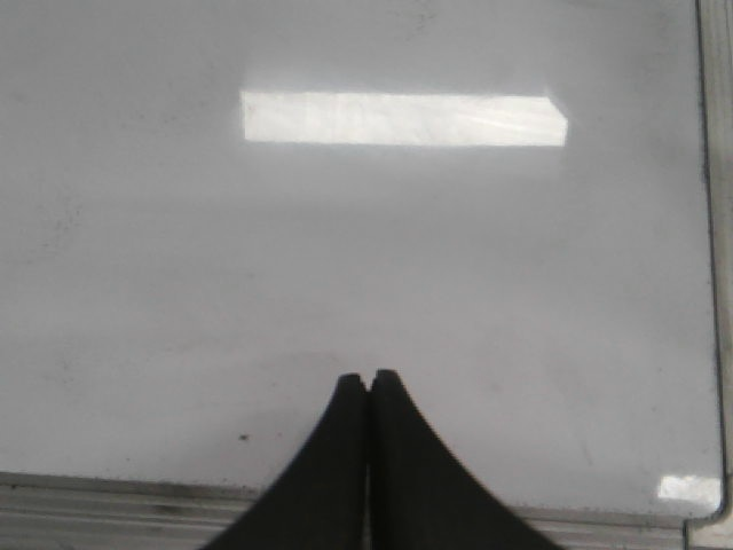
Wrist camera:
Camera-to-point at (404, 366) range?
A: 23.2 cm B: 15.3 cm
B
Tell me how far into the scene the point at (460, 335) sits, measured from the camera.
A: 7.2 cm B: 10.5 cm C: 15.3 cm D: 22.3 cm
C
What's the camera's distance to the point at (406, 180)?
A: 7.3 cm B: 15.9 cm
B
